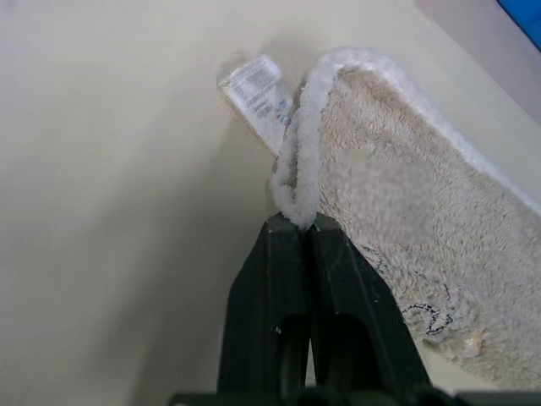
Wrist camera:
Input: Pick the nearer of the surface at 401,83 and the surface at 326,384.
Output: The surface at 326,384
Input: Determine whether the surface at 87,100 or the surface at 383,123 is closer to the camera.
Output: The surface at 87,100
Input: distance from camera to the surface at 229,41?
Output: Approximately 11.6 centimeters
Input: Depth estimate for the surface at 516,352, please.
Output: Approximately 11.1 centimeters
Input: Estimate depth: the surface at 281,117.
Output: Approximately 11.1 centimeters
Input: How distant is the surface at 229,41 from the surface at 383,123?
Output: Approximately 6.1 centimeters
